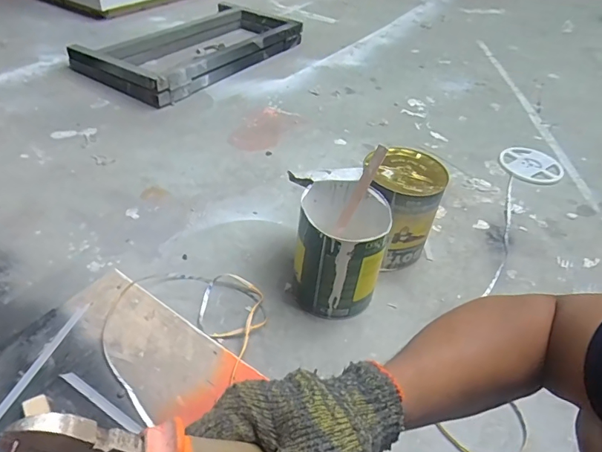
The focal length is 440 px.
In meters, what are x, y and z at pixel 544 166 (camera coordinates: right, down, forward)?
(0.757, -0.184, 1.383)

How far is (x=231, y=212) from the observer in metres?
1.06

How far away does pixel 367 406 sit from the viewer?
0.26 metres

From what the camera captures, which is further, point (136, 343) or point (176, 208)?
point (176, 208)

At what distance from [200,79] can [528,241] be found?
1.12 meters

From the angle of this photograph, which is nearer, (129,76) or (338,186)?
(338,186)

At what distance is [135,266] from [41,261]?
0.19 meters

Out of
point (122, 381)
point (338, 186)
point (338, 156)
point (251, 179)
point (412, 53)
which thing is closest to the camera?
point (122, 381)

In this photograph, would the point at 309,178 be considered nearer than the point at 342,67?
Yes

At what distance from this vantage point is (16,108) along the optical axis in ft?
4.41

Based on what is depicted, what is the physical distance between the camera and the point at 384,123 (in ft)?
4.88

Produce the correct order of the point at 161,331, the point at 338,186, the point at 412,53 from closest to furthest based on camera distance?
the point at 161,331 < the point at 338,186 < the point at 412,53

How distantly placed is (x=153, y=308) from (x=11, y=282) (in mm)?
299

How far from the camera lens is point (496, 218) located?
3.769 ft

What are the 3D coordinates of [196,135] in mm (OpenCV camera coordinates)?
(-303, -261, 1285)

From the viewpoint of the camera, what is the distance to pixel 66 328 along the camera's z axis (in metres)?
0.74

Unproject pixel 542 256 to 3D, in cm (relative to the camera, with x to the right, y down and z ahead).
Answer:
(56.3, 7.0, 103.8)

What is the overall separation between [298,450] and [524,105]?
6.316 ft

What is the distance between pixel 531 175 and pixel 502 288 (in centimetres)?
54.9

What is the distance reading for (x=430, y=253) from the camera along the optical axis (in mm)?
1013

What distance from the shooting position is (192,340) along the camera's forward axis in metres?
0.75

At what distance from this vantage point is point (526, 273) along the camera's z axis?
98.6 centimetres

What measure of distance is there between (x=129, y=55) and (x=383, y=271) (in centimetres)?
124.6
